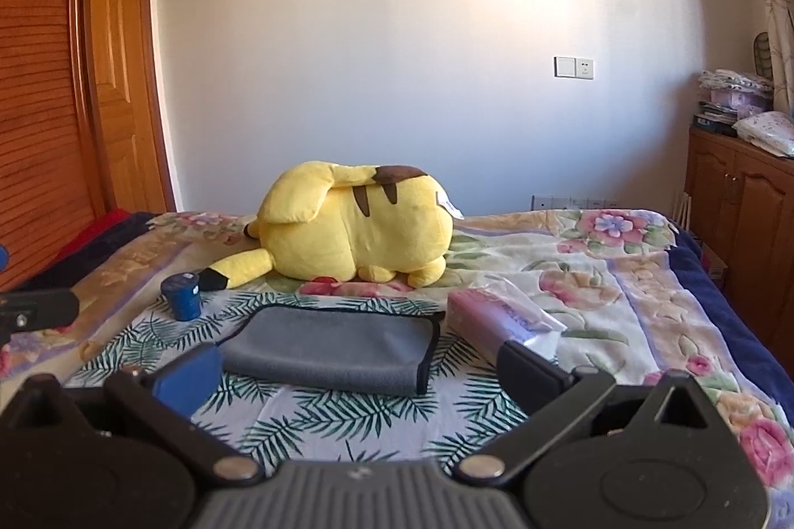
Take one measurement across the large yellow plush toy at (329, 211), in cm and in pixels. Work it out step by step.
True span ≈ 21.6 cm
Endpoints: (329, 162), (330, 276)
Span in the image = √((330 - 329)² + (276 - 162)²) = 114 px
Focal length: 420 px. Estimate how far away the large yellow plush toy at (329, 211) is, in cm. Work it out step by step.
Depth = focal length · true span / span in the image = 420 · 21.6 / 114 = 79.6 cm
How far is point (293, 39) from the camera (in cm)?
161.2
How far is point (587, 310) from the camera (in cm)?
62.7
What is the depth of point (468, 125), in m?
1.61
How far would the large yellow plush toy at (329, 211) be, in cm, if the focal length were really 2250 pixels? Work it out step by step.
Depth = focal length · true span / span in the image = 2250 · 21.6 / 114 = 426.3 cm
